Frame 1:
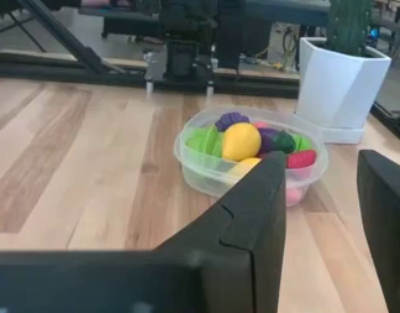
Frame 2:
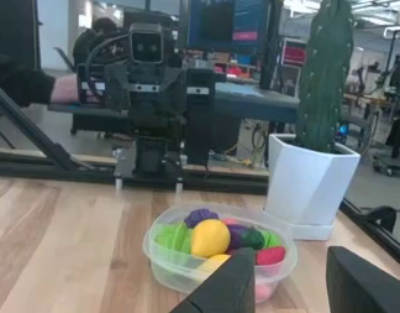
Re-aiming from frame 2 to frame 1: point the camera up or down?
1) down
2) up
1)

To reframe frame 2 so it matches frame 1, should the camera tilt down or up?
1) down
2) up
1)

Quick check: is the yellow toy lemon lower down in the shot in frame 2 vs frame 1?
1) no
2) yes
2)

